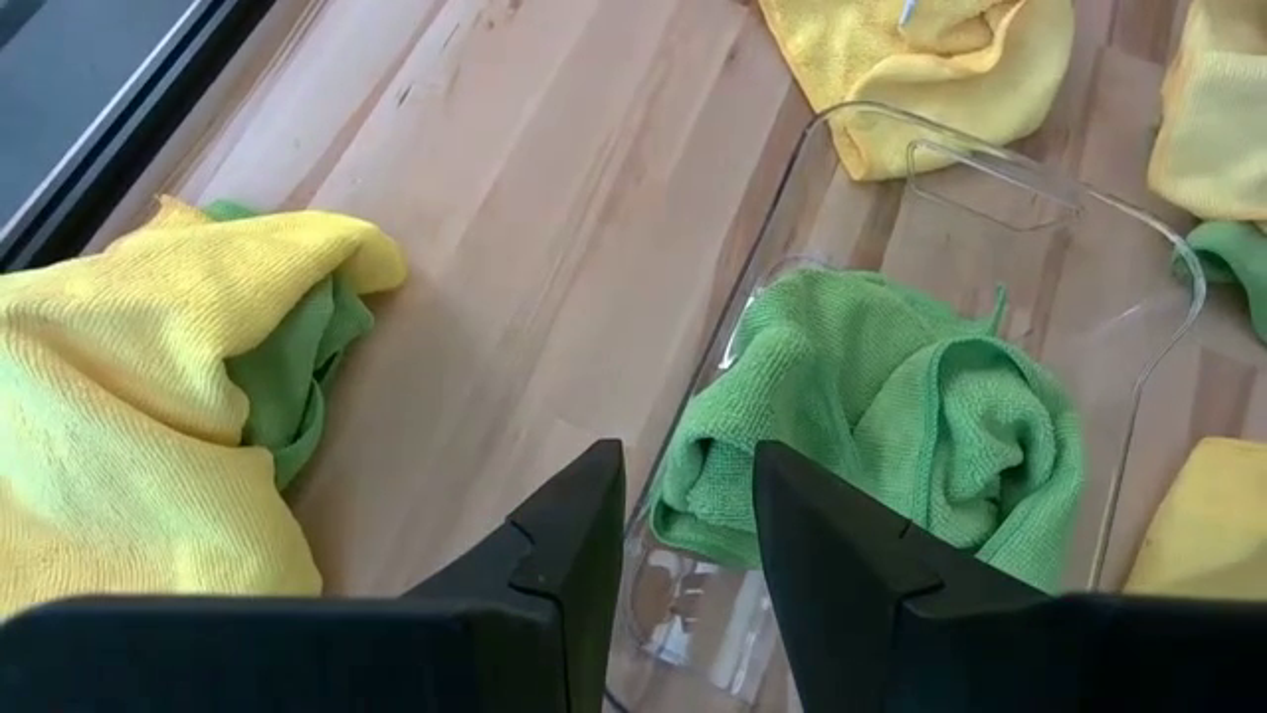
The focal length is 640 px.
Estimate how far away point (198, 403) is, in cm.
23.7
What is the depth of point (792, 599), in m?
0.087
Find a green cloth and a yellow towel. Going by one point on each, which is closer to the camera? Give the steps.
Green cloth: at (868, 379), depth ≈ 27.6 cm
Yellow towel: at (143, 508), depth ≈ 24.4 cm
Compare the depths: 24.4 < 27.6
Closer: yellow towel
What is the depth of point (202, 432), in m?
0.245
